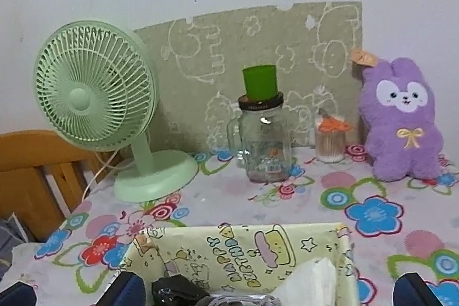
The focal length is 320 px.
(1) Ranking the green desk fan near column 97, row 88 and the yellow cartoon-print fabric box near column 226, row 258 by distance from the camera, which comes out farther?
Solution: green desk fan
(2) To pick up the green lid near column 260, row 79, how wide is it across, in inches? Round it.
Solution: 2
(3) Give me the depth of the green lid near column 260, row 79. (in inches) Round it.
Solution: 18
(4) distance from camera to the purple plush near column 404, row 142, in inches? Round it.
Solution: 18
